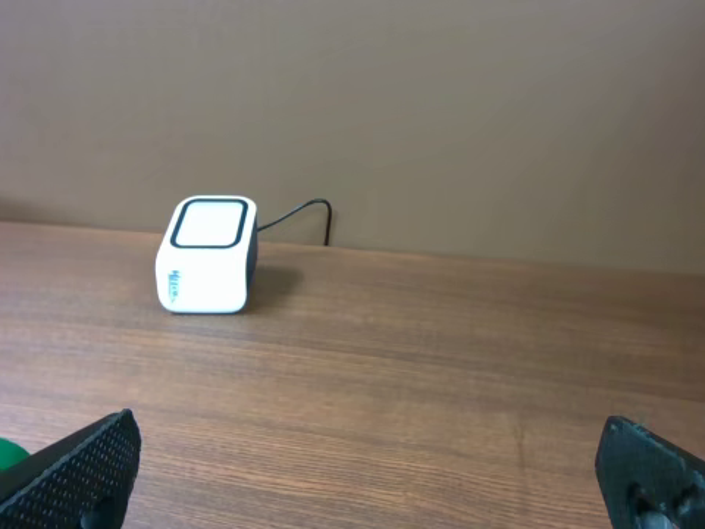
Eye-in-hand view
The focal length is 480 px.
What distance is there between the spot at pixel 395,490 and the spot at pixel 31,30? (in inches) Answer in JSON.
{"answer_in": 26.4}
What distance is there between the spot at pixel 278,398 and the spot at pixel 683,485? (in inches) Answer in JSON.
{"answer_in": 13.2}
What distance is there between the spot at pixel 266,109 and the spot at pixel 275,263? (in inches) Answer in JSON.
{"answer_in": 7.5}
